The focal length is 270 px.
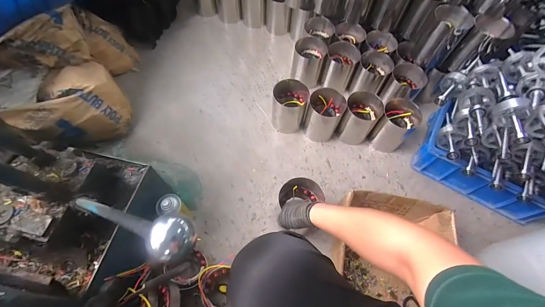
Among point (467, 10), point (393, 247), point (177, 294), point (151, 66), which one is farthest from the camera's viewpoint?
point (151, 66)

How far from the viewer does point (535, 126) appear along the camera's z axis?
0.642 metres

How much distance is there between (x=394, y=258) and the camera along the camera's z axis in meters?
0.397

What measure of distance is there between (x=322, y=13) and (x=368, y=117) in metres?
0.482

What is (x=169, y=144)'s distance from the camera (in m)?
0.937

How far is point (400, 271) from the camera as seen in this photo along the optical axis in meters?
0.392

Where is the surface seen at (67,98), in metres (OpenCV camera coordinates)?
(-0.604, -0.163, 0.784)

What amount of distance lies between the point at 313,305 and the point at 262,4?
1.195 metres

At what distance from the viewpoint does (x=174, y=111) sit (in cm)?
100.7

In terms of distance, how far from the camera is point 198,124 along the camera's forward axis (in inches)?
38.66

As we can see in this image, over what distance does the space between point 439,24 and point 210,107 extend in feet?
2.729

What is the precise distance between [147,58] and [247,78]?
1.447 ft

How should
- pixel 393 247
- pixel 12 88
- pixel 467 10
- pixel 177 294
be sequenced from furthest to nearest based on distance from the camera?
1. pixel 467 10
2. pixel 12 88
3. pixel 177 294
4. pixel 393 247

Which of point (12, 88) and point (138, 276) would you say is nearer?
point (138, 276)

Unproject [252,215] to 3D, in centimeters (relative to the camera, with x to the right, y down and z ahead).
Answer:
(-6.3, 19.7, 83.9)

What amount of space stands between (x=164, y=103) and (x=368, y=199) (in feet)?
2.651

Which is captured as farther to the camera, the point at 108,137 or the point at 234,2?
the point at 234,2

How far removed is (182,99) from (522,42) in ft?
4.331

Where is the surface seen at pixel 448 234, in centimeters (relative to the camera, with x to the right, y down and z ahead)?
(46.7, 21.6, 70.7)

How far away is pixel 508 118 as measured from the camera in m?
0.634

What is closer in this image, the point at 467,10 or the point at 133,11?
the point at 467,10

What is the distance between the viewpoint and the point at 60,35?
0.785 meters

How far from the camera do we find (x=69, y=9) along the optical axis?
0.866 m
